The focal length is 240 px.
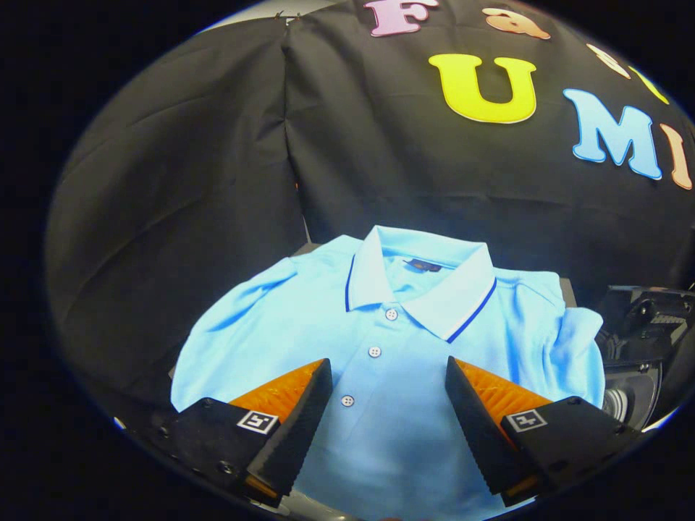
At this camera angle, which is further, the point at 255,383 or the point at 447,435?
the point at 255,383

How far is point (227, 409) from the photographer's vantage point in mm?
72

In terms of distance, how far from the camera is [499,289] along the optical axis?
0.200 m

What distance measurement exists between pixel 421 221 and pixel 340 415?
72.1cm

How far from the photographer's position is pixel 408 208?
0.734 metres

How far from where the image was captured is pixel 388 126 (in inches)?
23.79

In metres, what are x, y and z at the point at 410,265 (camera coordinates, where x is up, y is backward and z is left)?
(-0.006, -0.266, -0.072)

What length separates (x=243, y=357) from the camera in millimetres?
177

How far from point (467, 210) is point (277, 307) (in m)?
0.661

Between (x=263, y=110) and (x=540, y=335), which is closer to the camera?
(x=540, y=335)

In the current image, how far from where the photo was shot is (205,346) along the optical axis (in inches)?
7.36

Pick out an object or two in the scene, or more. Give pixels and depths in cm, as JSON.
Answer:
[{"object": "light blue polo shirt", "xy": [386, 340], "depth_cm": 16.7}]

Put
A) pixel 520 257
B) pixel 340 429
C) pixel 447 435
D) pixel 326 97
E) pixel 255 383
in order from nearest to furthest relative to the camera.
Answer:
pixel 447 435 → pixel 340 429 → pixel 255 383 → pixel 326 97 → pixel 520 257

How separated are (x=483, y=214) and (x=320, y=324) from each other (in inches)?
26.24

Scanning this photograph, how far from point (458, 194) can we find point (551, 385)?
2.242ft

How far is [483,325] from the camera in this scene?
0.161 m

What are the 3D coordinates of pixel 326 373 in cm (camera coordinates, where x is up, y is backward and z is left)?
(-8.4, -14.0, 1.7)

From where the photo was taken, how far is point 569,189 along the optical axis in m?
0.434
